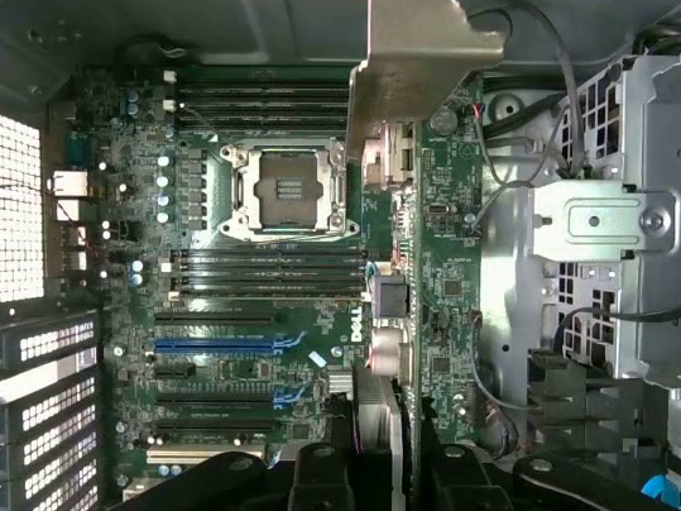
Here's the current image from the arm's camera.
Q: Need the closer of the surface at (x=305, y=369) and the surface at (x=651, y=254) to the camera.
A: the surface at (x=651, y=254)
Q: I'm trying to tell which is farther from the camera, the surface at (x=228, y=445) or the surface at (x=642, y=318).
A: the surface at (x=228, y=445)
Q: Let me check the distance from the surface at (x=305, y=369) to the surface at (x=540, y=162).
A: 9.0 inches
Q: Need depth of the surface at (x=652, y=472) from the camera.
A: 11.5 inches
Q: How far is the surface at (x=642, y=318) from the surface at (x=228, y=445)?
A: 11.7 inches
